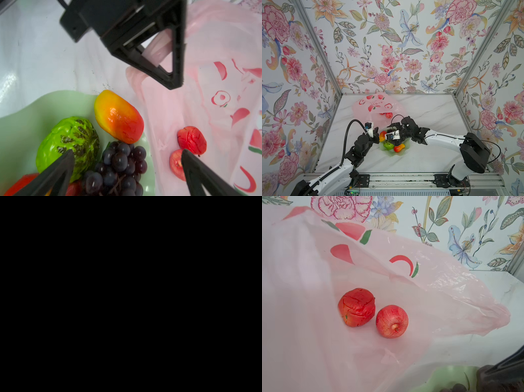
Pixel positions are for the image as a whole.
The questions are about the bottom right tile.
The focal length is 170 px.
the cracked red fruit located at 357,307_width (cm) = 6.7
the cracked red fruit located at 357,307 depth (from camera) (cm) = 30.7
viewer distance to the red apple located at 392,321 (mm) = 302
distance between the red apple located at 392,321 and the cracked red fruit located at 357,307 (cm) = 6.9
